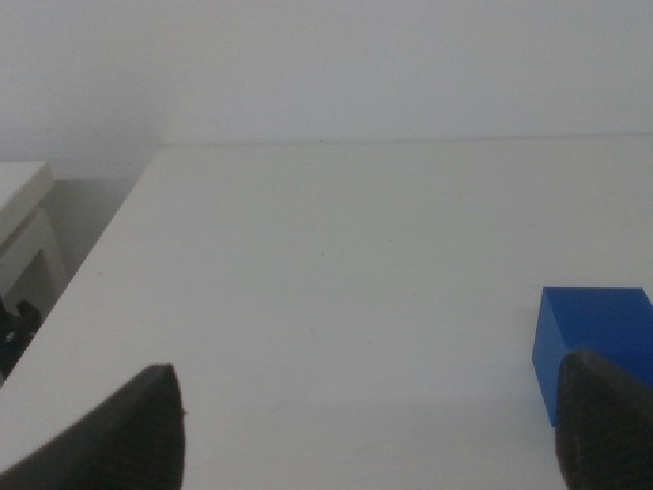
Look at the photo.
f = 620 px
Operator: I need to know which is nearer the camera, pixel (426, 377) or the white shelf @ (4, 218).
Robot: pixel (426, 377)
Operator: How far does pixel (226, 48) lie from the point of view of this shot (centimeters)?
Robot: 58.6
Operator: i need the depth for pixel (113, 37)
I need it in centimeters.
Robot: 58.8
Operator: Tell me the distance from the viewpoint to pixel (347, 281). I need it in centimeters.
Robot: 42.9
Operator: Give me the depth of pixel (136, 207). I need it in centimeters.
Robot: 54.4
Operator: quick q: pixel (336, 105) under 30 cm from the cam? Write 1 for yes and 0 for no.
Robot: 0
